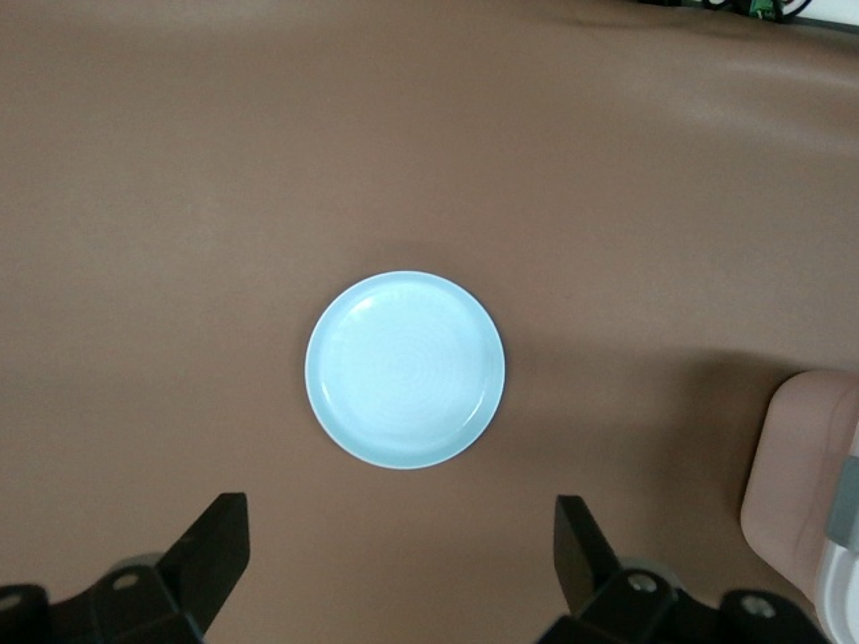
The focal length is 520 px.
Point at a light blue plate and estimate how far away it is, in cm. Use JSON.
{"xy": [404, 368], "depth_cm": 49.9}
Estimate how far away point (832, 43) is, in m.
0.515
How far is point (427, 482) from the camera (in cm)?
51.1
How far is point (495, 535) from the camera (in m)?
0.517
